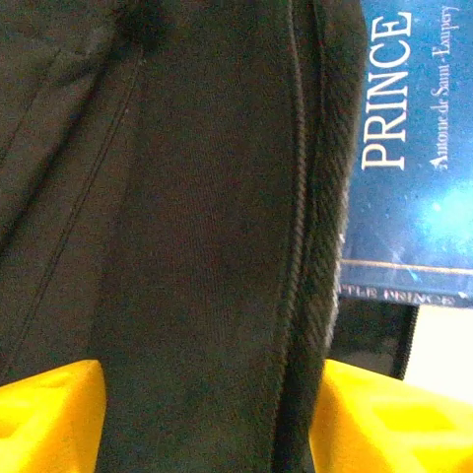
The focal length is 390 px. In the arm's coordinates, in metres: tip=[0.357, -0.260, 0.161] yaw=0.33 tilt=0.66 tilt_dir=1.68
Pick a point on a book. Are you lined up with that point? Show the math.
Book: at (429, 236)
Going straight down, the gripper lands at: (170, 348)
Error right in the picture ≈ 0.070 m
Error up in the picture ≈ 0.037 m
Picture right, in the arm's axes = (cos(yaw), sin(yaw)) = (cos(0.33), sin(0.33)) = (0.946, 0.324)
Picture up, in the arm's axes = (-sin(yaw), cos(yaw)) = (-0.324, 0.946)
Move = error right * picture right + error up * picture up = 0.070 * (0.946, 0.324) + 0.037 * (-0.324, 0.946) = (0.054, 0.058) m
Target = tip + move = (0.357, -0.260) + (0.054, 0.058) = (0.411, -0.202) m
Distance to move = sqrt(0.054^2 + 0.058^2) = 0.079 m
Lined up (within 0.02 m)? 0.079 >= 0.02, so no
